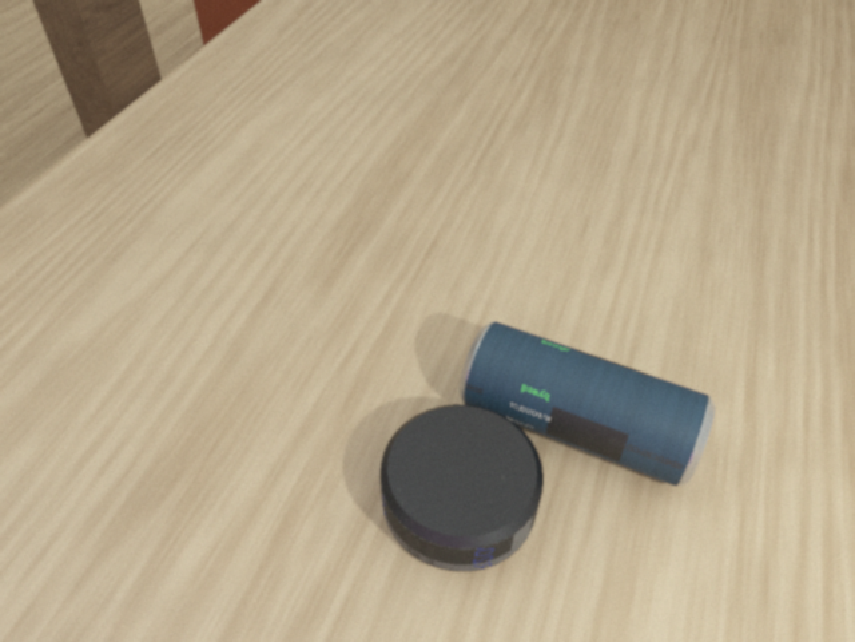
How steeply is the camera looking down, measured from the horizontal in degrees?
around 47°

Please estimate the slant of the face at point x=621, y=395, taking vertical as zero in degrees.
around 74°

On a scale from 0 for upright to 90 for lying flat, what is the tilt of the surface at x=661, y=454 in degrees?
around 24°

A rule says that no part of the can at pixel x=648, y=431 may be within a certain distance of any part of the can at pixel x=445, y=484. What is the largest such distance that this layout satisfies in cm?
around 0.5 cm

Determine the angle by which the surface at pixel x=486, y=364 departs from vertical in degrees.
around 53°

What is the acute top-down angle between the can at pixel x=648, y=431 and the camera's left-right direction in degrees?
around 26°

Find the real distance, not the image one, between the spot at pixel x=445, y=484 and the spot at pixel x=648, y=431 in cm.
around 10.9 cm

